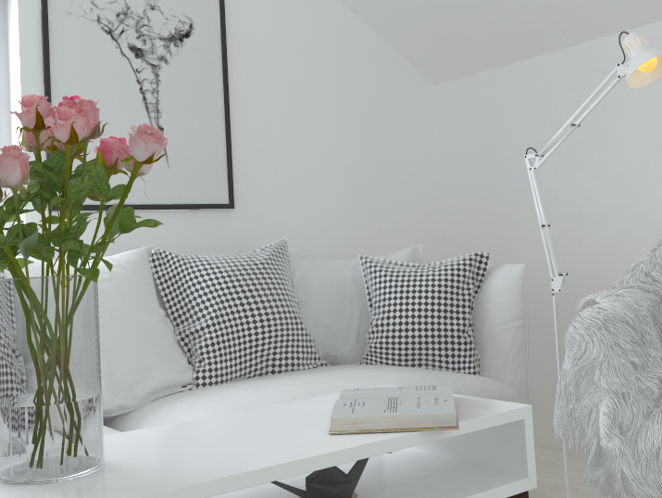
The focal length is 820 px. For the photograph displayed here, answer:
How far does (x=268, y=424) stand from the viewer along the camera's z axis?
5.25ft

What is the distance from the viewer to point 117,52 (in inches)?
118

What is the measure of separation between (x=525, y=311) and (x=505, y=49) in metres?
1.32

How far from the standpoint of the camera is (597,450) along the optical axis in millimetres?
1726

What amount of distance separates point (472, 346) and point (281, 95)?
4.53ft

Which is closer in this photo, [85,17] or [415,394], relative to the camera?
[415,394]

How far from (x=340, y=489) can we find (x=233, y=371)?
1.11 meters

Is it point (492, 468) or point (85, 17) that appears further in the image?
point (85, 17)

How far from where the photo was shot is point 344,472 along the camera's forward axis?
174cm

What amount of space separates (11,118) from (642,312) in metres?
2.18

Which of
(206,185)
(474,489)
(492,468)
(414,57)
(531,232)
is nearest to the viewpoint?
(474,489)

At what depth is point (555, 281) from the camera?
238 centimetres

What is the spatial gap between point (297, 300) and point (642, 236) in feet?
4.38

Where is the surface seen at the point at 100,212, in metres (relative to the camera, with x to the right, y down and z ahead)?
(-0.39, -0.06, 1.41)

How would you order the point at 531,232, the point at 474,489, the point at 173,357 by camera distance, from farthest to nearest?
1. the point at 531,232
2. the point at 173,357
3. the point at 474,489

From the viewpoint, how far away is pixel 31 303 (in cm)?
125

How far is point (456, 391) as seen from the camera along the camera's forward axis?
251cm

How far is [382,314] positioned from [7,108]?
1.51 m

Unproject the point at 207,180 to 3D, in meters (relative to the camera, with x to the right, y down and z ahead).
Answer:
(-0.48, -0.27, 3.20)

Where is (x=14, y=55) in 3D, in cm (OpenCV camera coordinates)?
(-110, -67, 286)

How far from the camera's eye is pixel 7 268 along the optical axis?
4.48 feet

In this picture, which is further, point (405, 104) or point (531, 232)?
point (405, 104)

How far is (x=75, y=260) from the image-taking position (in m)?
1.27
